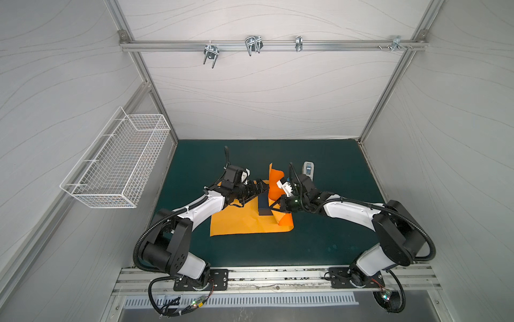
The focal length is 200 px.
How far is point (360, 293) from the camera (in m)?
0.73
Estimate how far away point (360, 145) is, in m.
1.26
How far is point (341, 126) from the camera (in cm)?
121.1
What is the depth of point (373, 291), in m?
0.73
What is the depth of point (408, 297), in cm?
71.8
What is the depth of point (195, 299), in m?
0.71
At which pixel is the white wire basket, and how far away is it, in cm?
(113, 172), 69.3 cm
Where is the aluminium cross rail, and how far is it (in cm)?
(126, 45), 79.1 cm
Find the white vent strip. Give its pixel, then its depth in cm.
(184, 302), 70.8 cm
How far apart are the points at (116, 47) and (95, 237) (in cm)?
71.9
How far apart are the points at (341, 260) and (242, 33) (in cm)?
103.1
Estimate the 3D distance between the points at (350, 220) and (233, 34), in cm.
82.2
